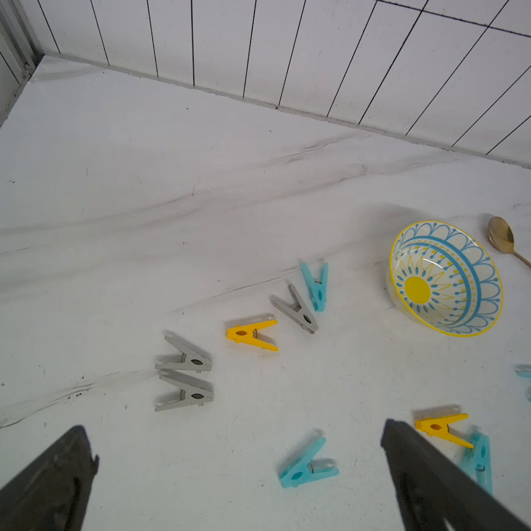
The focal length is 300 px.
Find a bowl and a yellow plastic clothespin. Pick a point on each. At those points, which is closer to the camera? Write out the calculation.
Bowl: at (444, 284), depth ≈ 35.3 cm
Yellow plastic clothespin: at (244, 334), depth ≈ 31.6 cm
Comparison: 31.6 < 35.3
Answer: yellow plastic clothespin
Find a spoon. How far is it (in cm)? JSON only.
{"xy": [500, 235], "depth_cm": 39.1}
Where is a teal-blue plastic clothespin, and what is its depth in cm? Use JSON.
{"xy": [300, 474], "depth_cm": 27.5}
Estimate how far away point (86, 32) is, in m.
0.42
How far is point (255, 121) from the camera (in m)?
0.43
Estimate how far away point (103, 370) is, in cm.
29.5
